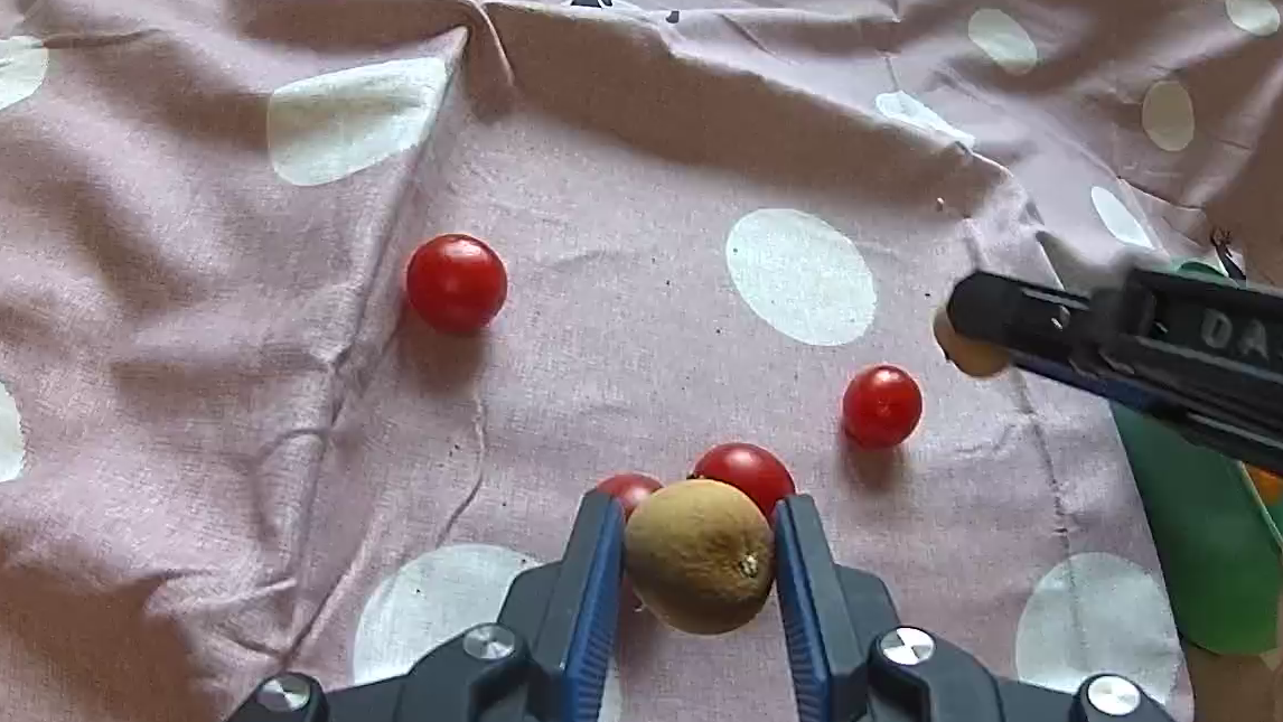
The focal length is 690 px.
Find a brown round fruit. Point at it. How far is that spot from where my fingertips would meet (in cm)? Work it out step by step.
Where the fingertips would meet: pixel (706, 522), depth: about 13.1 cm
Brown round fruit: pixel (694, 542), depth: about 10.8 cm
Forward = object depth - fingertip depth = 10.8 - 13.1 = -2.3 cm
Right of the fingertips: about -0.2 cm
Down from the fingertips: about -0.3 cm
Straight-line distance = sqrt(forward^2 + right^2 + down^2) = sqrt((-2.3)^2 + (-0.2)^2 + (-0.3)^2) = 2.3 cm
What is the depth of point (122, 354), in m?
0.14
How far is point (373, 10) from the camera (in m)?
0.23
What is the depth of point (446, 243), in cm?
18.7
